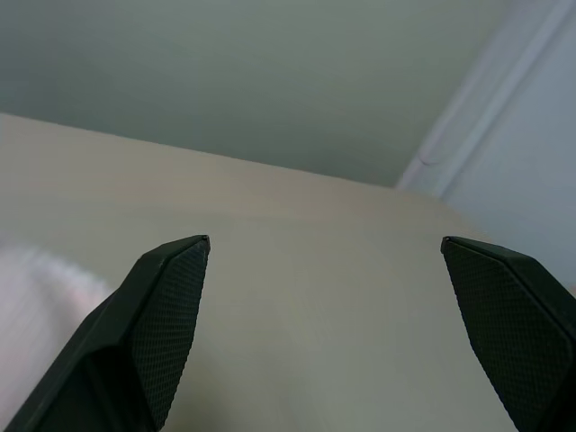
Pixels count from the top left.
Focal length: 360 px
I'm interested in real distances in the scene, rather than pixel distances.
The straight-line distance between pixel (536, 76) and pixel (549, 31) is 4.0 inches.
Between pixel (501, 203) and pixel (509, 76), the distance is 13.2 inches.
Pixel (431, 172) and pixel (535, 188) sit about 11.2 inches from each other.
Along the camera's viewing axis, pixel (509, 76) is 36.0 inches out.
The distance from the camera to pixel (501, 203) is 36.6 inches.
